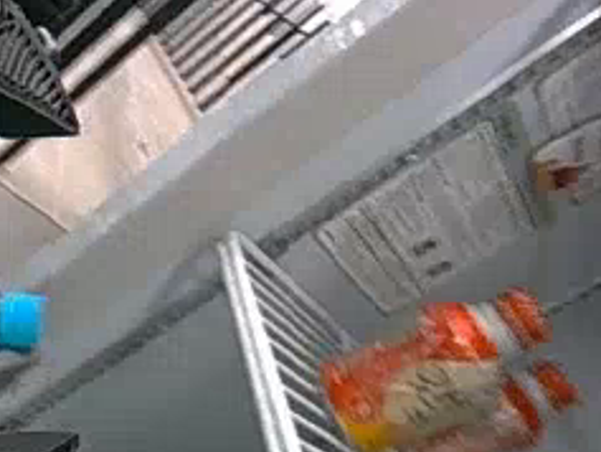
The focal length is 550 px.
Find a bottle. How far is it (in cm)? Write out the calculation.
Position in the image: (412, 389)
Endpoints: (334, 405), (549, 329)
Apparent size = sqrt((549 - 334)^2 + (405 - 329)^2) = 228 px
Physical size: about 12.7 cm
Distance = focal length * physical size / apparent size = 550 * 12.7 / 228 = 30.6 cm
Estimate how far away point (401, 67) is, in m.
0.334
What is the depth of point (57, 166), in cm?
136.2
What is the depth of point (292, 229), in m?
0.398
